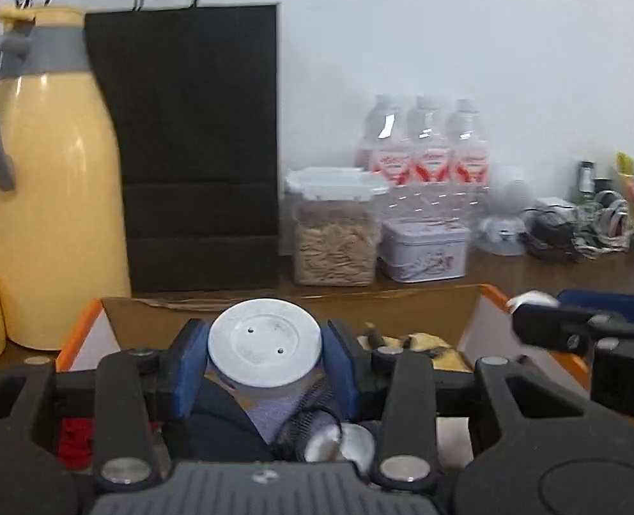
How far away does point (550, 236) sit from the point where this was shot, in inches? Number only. 27.7
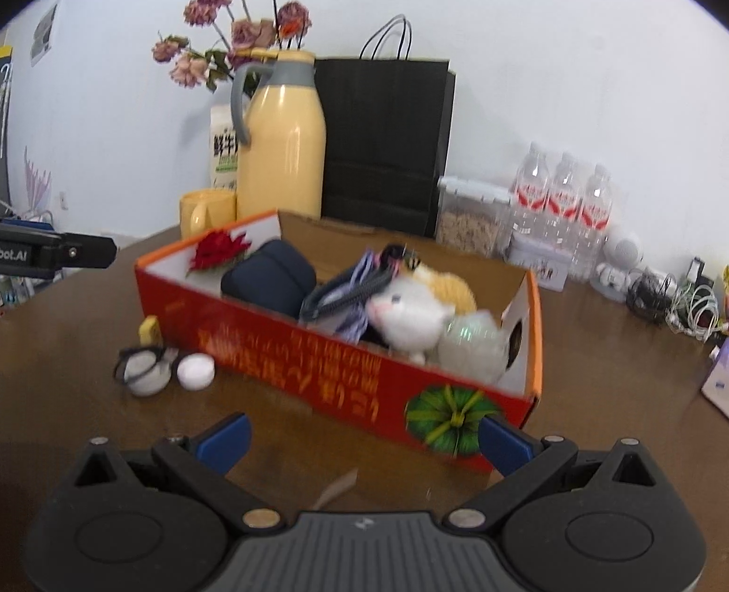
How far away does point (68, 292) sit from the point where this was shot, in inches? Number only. 13.9
